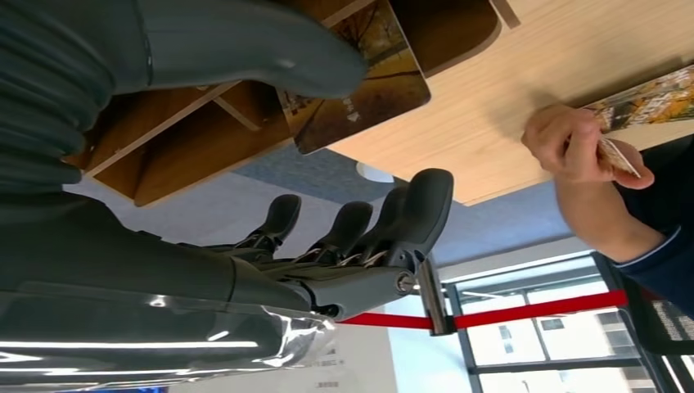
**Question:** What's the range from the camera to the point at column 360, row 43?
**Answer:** 11.4 centimeters

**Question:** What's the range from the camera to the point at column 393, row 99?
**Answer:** 10.9 centimeters

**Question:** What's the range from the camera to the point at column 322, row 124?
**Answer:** 11.9 centimeters

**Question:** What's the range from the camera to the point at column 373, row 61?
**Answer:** 11.2 centimeters

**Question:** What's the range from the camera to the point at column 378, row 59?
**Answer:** 11.2 centimeters

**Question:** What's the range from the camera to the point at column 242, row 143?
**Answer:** 14.7 centimeters

